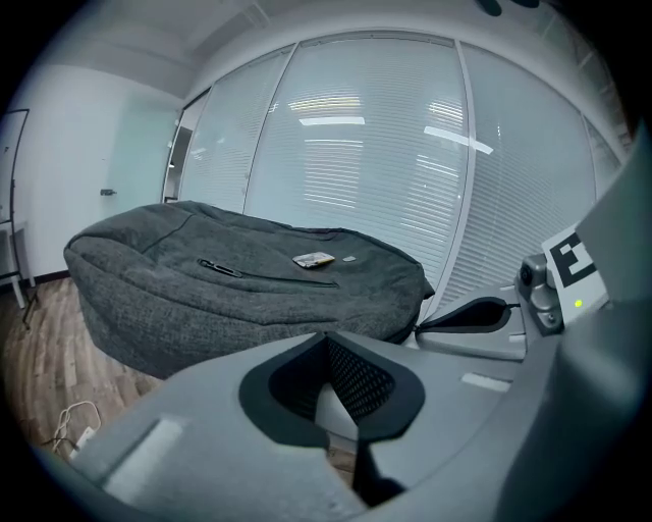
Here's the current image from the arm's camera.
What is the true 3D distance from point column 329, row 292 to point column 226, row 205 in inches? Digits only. 42.5
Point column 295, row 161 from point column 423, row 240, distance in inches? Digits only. 28.8
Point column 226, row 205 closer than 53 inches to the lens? yes
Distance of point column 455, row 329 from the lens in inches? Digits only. 4.2
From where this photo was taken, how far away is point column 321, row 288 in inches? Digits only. 7.6
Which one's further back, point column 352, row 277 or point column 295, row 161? point column 295, row 161
